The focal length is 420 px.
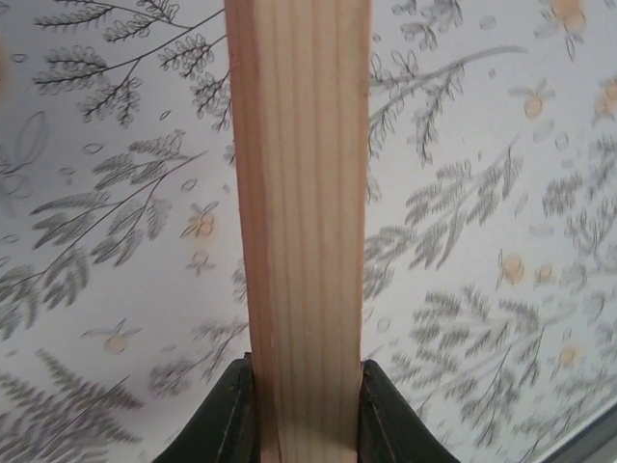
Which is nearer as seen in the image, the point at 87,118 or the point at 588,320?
the point at 87,118

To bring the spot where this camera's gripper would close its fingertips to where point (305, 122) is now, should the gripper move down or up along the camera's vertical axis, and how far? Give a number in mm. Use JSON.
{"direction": "up", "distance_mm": 50}

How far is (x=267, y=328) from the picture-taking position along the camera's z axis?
0.228 ft

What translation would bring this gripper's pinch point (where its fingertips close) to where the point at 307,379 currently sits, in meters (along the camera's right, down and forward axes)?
(0.001, -0.009, -0.023)

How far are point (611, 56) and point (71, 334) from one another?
0.261 m

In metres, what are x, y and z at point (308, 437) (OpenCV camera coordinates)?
(0.000, 0.039, 0.078)

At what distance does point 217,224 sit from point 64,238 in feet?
0.194

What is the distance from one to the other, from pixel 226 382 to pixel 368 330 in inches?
5.15

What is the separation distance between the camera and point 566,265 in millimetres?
212

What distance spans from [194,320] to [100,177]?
0.070 metres

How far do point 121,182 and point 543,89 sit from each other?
0.181 metres

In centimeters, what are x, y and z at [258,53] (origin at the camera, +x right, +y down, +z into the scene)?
(-0.7, -2.4, 5.6)

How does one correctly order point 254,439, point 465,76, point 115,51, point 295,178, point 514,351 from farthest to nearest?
point 514,351, point 465,76, point 115,51, point 254,439, point 295,178

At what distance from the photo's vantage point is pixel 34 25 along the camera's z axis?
13.8 cm

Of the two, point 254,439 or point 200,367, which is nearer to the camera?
point 254,439

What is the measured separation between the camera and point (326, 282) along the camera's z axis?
0.217 feet

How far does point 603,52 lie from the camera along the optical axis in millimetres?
184

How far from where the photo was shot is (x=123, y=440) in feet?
0.613

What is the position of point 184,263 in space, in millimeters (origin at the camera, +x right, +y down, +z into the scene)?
(-51, 13, 171)

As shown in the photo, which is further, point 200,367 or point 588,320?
point 588,320

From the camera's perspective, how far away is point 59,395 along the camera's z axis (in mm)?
175

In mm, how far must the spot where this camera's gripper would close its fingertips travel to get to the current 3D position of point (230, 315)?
92

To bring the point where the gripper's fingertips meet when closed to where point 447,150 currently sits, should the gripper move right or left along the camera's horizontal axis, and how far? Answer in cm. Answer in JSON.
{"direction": "right", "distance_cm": 6.1}

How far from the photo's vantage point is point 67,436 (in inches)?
7.11

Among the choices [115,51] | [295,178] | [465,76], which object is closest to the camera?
[295,178]

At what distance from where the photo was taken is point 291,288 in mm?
66

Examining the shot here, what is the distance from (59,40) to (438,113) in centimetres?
14.6
